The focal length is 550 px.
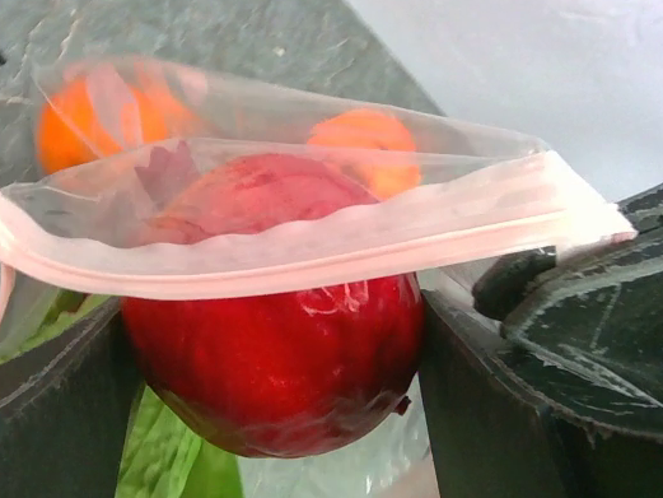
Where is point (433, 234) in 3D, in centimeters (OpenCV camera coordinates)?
(1.7, -0.2, 9.7)

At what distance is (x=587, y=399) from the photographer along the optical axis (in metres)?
0.082

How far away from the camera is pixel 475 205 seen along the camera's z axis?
0.097m

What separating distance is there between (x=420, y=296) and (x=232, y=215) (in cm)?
5.1

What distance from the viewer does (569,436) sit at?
0.233ft

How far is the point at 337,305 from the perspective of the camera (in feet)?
0.350

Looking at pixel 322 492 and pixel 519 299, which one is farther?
pixel 322 492

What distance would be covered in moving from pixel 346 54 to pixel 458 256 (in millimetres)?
536

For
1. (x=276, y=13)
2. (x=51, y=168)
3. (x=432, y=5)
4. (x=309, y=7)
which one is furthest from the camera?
(x=432, y=5)

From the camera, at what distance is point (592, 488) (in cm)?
6.6

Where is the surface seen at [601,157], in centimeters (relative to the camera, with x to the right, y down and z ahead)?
(30.0, -10.3, 63.9)

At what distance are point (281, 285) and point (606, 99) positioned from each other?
604mm

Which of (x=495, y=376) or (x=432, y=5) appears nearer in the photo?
(x=495, y=376)

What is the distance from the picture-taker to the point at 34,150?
13.77 inches

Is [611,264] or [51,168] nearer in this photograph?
[611,264]

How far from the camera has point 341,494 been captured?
39.6 cm

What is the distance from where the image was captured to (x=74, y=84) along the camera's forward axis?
1.254 feet

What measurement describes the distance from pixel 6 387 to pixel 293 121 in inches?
17.42

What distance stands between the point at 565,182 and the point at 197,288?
0.066 m

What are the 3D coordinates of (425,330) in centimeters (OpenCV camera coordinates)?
(2.2, 2.0, 13.5)

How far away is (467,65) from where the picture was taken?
0.642m

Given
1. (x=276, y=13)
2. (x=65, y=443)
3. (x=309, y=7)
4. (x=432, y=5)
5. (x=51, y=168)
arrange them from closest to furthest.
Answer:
(x=65, y=443) < (x=51, y=168) < (x=276, y=13) < (x=309, y=7) < (x=432, y=5)

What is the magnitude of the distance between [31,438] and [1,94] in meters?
0.350
